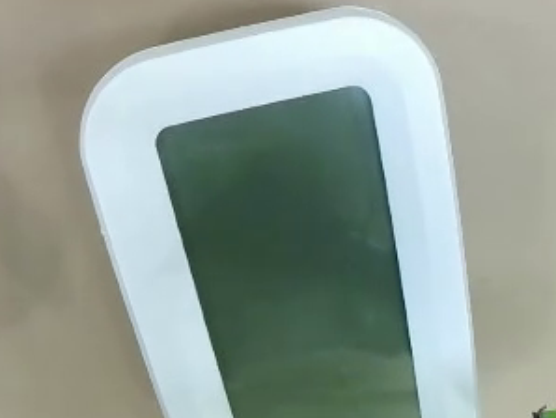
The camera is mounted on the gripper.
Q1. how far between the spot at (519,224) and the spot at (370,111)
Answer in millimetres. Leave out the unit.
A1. 83

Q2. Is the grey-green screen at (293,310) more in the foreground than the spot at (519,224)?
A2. Yep

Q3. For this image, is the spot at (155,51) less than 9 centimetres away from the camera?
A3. Nope

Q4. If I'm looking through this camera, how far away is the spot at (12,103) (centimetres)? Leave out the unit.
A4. 16.2

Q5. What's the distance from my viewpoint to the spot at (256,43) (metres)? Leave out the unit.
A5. 0.117

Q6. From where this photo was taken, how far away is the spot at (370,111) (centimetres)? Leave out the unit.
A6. 12.2

